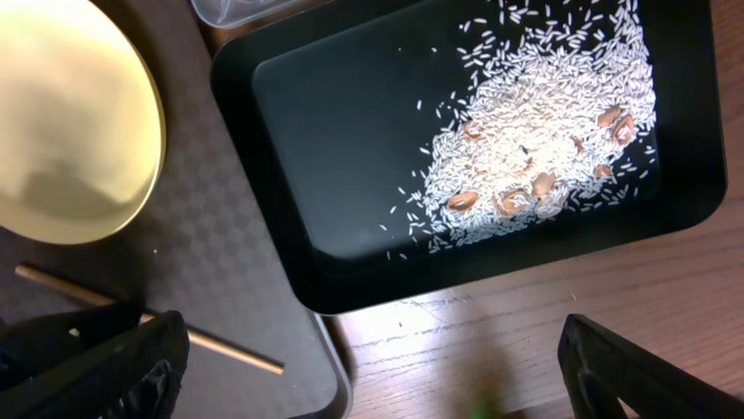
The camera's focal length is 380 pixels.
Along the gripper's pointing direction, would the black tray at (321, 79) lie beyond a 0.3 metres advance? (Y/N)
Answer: N
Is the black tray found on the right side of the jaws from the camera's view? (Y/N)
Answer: N
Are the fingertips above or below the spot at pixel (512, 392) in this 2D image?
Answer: above
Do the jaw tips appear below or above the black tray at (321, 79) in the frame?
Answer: below
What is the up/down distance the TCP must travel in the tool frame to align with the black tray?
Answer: 0.044 metres up
